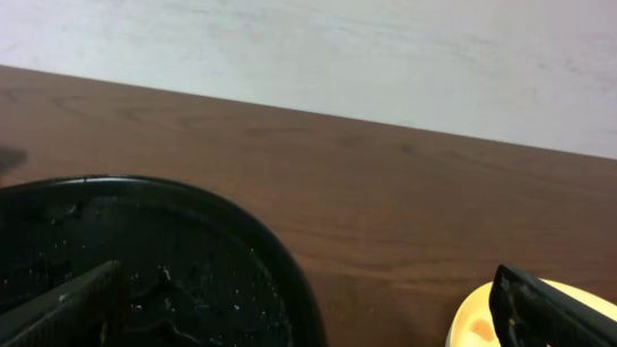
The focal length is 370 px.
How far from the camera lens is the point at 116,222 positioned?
0.34 metres

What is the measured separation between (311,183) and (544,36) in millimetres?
410

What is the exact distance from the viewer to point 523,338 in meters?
0.08

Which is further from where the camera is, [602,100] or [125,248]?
[602,100]

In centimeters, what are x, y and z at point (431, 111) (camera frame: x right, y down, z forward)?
(20.1, -10.2, 59.9)

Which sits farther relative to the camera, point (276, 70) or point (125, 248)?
point (276, 70)

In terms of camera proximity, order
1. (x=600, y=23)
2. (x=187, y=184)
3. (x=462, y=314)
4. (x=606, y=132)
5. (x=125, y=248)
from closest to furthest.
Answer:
(x=462, y=314) → (x=125, y=248) → (x=187, y=184) → (x=600, y=23) → (x=606, y=132)

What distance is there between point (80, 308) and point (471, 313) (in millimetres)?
269

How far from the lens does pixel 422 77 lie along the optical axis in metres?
0.57

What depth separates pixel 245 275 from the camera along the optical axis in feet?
1.01

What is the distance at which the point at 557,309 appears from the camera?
72mm

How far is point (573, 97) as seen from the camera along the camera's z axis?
57.0cm

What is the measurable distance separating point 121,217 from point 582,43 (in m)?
0.65

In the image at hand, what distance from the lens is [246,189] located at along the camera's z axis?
412mm

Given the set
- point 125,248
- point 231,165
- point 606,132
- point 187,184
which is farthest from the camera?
point 606,132

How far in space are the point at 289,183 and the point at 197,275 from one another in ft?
0.54

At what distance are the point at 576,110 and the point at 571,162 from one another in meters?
0.08

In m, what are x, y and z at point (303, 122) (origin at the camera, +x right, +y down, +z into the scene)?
(-0.008, -0.081, 0.579)

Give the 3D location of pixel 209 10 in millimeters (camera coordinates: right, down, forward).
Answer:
(-149, -244, 539)

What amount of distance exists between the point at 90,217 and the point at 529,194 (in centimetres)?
51.3

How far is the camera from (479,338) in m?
0.27

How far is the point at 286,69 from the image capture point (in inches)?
22.78

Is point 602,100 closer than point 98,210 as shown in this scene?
No
